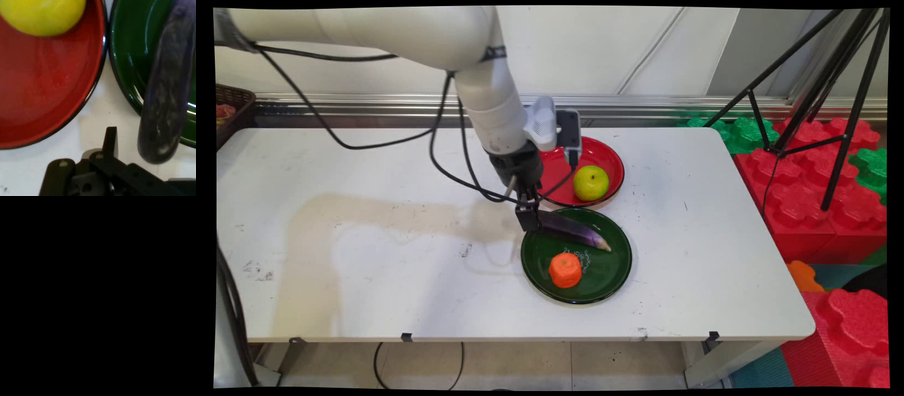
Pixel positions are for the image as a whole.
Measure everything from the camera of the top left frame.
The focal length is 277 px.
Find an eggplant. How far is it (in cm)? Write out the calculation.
Position in the image: (167, 76)
Edges: (152, 64), (191, 71)
Apparent size = √((191 - 152)² + (71 - 64)²) = 40 px
True size ≈ 3.5 cm
Depth = focal length · true size / apparent size = 277 · 3.5 / 40 = 24.2 cm
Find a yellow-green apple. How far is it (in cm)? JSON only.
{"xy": [38, 3], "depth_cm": 24.5}
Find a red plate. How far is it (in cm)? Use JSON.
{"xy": [34, 94], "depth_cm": 32.3}
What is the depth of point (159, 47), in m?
0.249
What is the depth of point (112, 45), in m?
0.277
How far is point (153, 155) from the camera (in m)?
0.242
